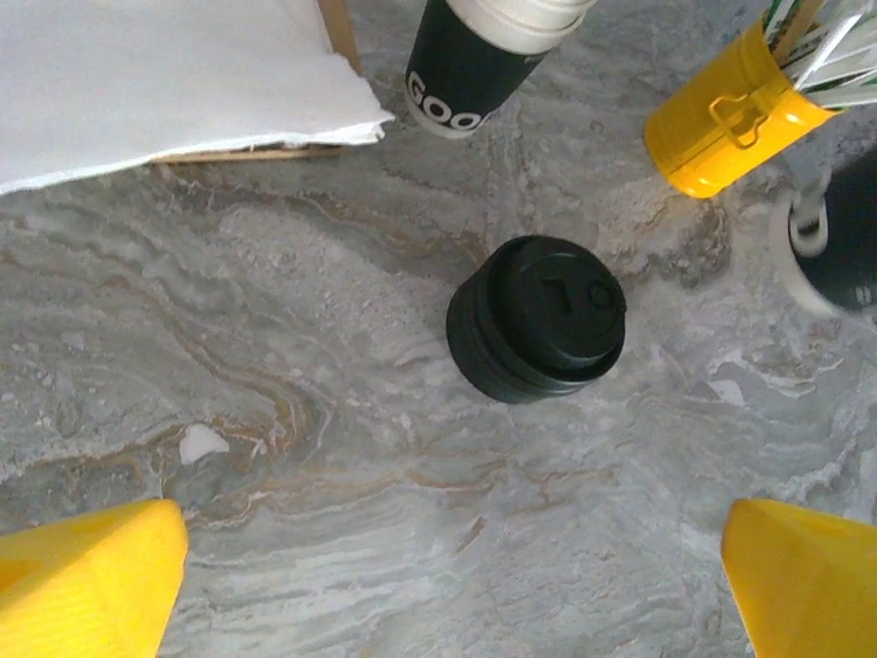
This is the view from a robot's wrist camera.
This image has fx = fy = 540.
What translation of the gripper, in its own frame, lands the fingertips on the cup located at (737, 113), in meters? Move the gripper 0.21 meters to the right, 0.05 meters up and 0.35 meters forward.
